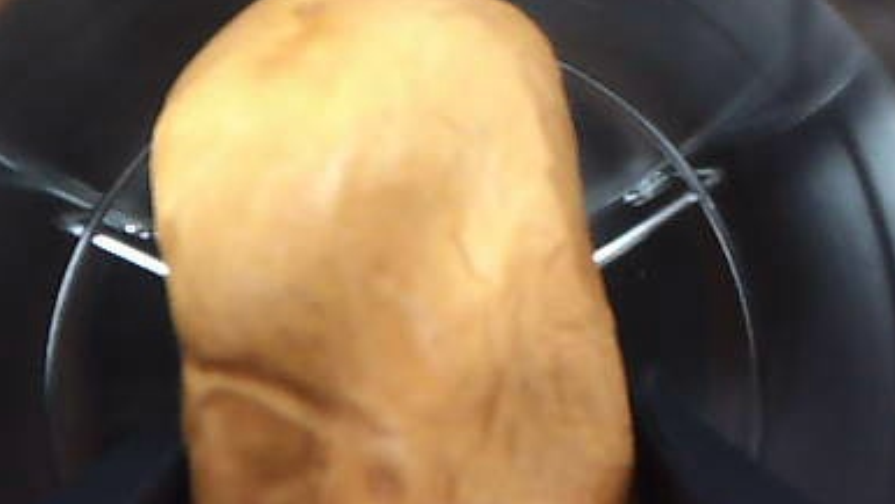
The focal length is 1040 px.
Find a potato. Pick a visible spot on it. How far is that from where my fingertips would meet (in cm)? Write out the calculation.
Where the fingertips would meet: pixel (426, 419), depth: about 12.3 cm
Potato: pixel (389, 358), depth: about 10.1 cm
Forward = object depth - fingertip depth = 10.1 - 12.3 = -2.2 cm
Right of the fingertips: about -0.4 cm
Down from the fingertips: about -1.1 cm
Straight-line distance = sqrt(forward^2 + right^2 + down^2) = sqrt((-2.2)^2 + (-0.4)^2 + (-1.1)^2) = 2.5 cm
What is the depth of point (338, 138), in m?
0.10
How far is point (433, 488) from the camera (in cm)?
10.0
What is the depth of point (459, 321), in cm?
10.2
